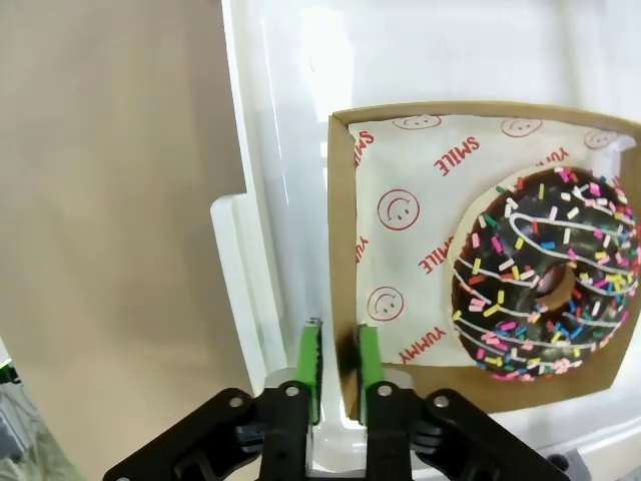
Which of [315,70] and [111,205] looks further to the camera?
[111,205]

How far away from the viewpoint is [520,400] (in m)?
0.147

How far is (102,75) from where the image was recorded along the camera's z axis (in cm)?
15.3

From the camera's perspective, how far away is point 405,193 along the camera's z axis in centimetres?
15.0

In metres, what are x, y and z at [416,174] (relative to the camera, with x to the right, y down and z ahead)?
(0.040, -0.031, 0.147)

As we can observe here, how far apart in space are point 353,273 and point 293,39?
102mm

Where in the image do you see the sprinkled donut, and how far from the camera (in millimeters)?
[491,301], 122 millimeters

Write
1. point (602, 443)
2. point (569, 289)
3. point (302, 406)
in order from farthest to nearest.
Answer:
point (602, 443) → point (569, 289) → point (302, 406)

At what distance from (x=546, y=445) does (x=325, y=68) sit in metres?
0.250

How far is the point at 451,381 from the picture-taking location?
0.539 ft

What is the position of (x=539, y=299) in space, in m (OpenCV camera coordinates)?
(0.085, 0.020, 0.124)

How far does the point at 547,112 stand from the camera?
123 millimetres

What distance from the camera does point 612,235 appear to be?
0.347ft

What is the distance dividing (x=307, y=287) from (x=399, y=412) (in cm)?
8.4

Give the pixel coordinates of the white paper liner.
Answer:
(411, 241)

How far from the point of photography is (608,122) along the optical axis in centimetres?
11.6

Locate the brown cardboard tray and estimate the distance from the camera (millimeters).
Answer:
[342, 301], 146 millimeters

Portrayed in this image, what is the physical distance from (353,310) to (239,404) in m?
0.070

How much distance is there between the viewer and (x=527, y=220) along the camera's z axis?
11.2 centimetres

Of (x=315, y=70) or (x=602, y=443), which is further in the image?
(x=602, y=443)
